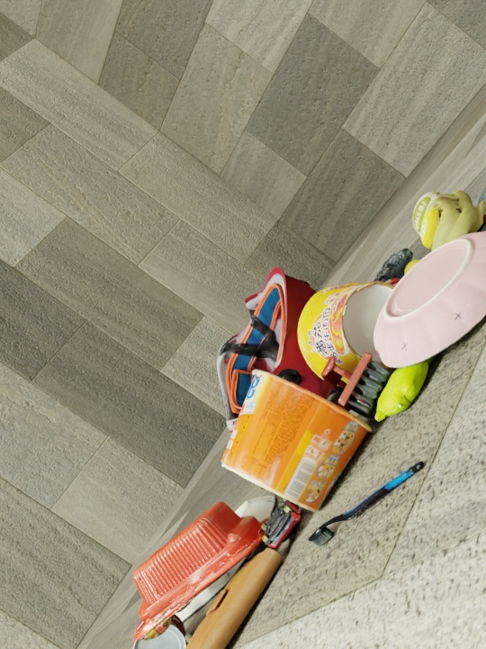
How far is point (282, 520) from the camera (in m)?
0.94
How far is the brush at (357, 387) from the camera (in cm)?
94.0
